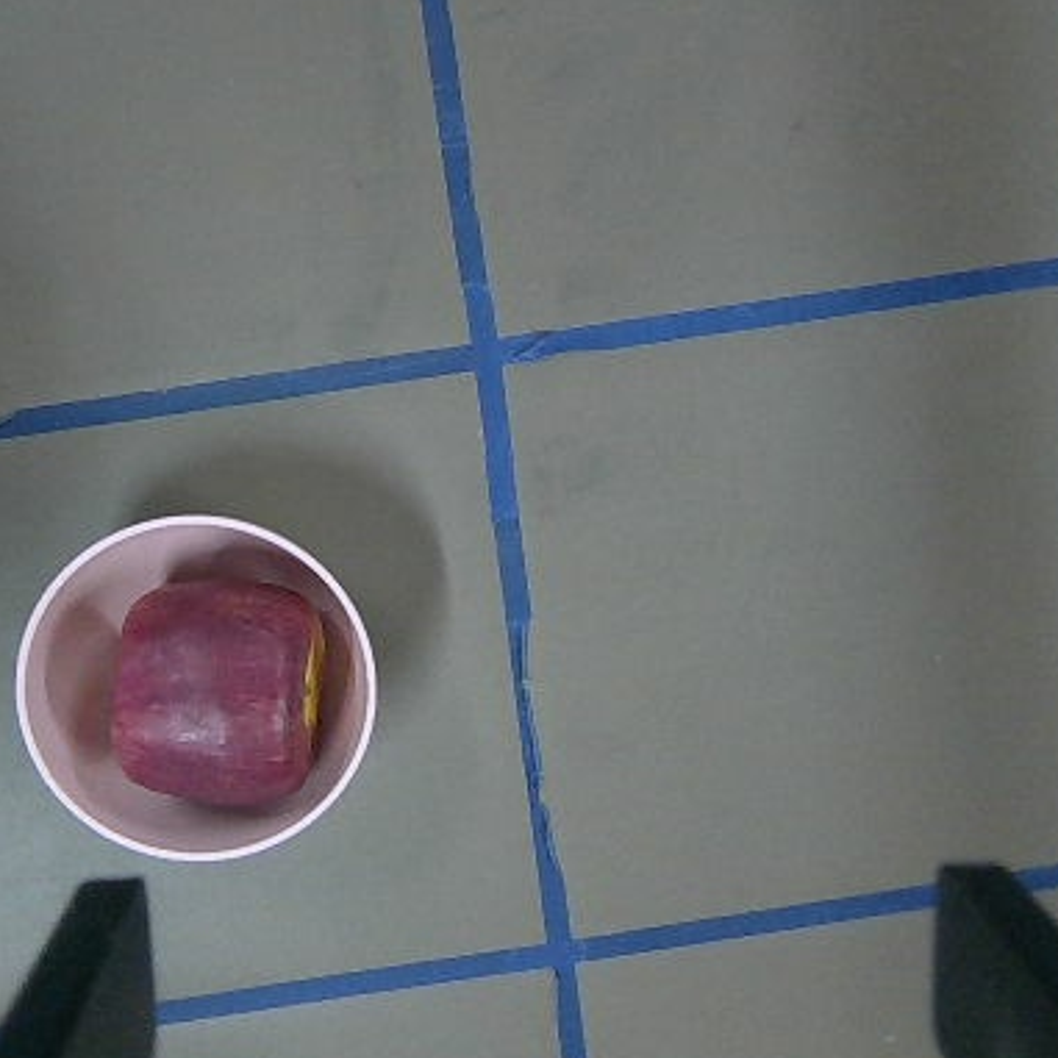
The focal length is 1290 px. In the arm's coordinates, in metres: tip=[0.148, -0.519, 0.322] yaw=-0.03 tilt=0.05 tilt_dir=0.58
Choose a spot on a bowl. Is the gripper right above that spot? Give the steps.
Bowl: pixel (73, 628)
Going straight down, the gripper lands at: (442, 529)
Gap right in the image: about -0.129 m
Gap up in the image: about -0.026 m
Image right, in the arm's axes = (cos(yaw), sin(yaw)) = (cos(-0.03), sin(-0.03)) = (1.000, -0.030)
Image up, in the arm's axes = (-sin(yaw), cos(yaw)) = (0.030, 1.000)
Move = gap right * image right + gap up * image up = -0.129 * (1.000, -0.030) + (-0.026) * (0.030, 1.000) = (-0.130, -0.022) m
New position = tip + move = (0.148, -0.519) + (-0.130, -0.022) = (0.018, -0.541) m
Distance to move = sqrt((-0.130)^2 + (-0.022)^2) = 0.132 m
Lined up (within 0.02 m)? 0.132 >= 0.02, so no
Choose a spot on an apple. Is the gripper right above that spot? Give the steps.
Apple: pixel (220, 656)
Going straight down, the gripper lands at: (442, 529)
Gap right in the image: about -0.075 m
Gap up in the image: about -0.030 m
Image right, in the arm's axes = (cos(yaw), sin(yaw)) = (cos(-0.03), sin(-0.03)) = (1.000, -0.030)
Image up, in the arm's axes = (-sin(yaw), cos(yaw)) = (0.030, 1.000)
Move = gap right * image right + gap up * image up = -0.075 * (1.000, -0.030) + (-0.030) * (0.030, 1.000) = (-0.076, -0.028) m
New position = tip + move = (0.148, -0.519) + (-0.076, -0.028) = (0.072, -0.547) m
Distance to move = sqrt((-0.076)^2 + (-0.028)^2) = 0.081 m
Lined up (within 0.02 m)? 0.081 >= 0.02, so no
